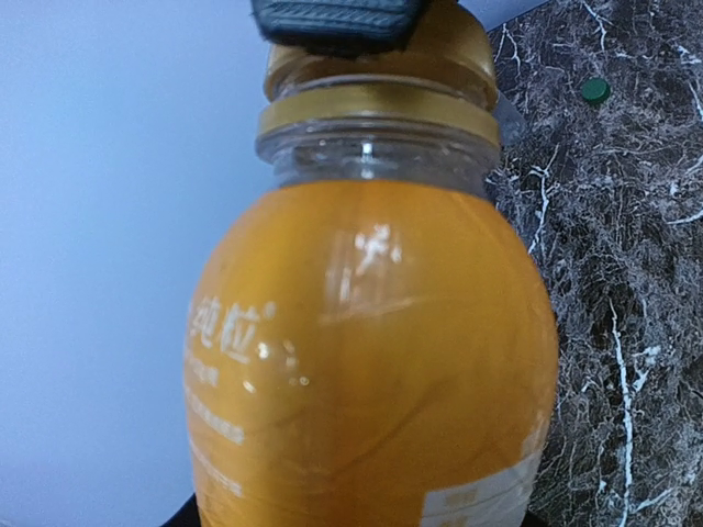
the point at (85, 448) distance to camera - 0.44 m.
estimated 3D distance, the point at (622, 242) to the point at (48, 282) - 0.73 m.
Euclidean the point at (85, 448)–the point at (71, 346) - 0.16 m.
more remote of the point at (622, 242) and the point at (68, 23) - The point at (68, 23).
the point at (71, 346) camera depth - 0.45 m.
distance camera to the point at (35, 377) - 0.41 m.
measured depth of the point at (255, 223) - 0.06 m.
